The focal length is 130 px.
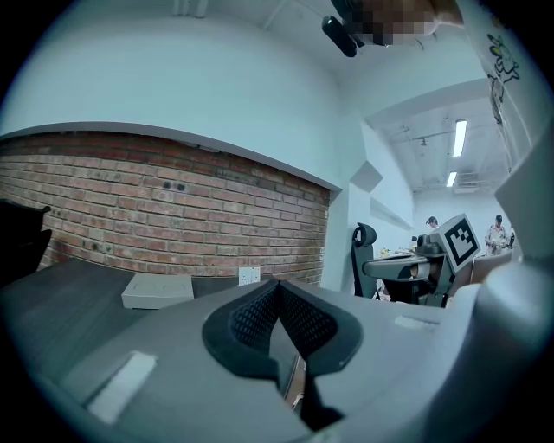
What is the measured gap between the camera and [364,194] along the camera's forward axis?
1053mm

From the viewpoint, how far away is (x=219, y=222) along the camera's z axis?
0.64m

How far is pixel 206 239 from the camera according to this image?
60.7 cm

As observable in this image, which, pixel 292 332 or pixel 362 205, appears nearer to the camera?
pixel 292 332

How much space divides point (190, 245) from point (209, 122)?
0.59m

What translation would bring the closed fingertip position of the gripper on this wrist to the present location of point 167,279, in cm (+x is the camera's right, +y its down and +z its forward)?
(-44.1, 18.2, 28.2)

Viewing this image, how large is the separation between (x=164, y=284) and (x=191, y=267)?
208mm

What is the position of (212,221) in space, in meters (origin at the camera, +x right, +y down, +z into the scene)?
(-0.336, 0.006, 0.623)

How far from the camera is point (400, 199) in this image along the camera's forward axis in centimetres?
205.7

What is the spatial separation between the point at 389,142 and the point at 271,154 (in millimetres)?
2920

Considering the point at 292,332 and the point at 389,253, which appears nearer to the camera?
the point at 292,332

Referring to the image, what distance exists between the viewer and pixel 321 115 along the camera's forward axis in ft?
2.80

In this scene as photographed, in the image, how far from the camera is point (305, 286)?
95mm

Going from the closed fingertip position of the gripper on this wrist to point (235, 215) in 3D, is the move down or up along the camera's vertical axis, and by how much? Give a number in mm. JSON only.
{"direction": "up", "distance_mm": 75}

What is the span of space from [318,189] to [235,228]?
0.70 meters

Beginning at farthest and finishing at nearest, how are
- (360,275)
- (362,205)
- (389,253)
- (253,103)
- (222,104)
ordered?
(389,253) → (362,205) → (360,275) → (253,103) → (222,104)

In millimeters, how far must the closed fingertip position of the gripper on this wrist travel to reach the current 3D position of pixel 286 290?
18

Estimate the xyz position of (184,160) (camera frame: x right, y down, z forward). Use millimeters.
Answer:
(-469, -298, 539)

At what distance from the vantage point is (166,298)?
297mm

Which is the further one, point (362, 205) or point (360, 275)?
point (362, 205)

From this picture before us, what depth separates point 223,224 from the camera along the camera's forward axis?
0.65m

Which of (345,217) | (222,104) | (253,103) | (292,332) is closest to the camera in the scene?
(292,332)

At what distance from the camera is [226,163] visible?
649 millimetres

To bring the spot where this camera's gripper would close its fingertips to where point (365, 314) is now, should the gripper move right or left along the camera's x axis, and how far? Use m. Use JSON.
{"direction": "right", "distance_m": 0.039}

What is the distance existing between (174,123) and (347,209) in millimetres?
1159

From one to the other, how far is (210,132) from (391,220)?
2996 mm

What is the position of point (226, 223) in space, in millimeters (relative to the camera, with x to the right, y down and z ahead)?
(-275, 20, 660)
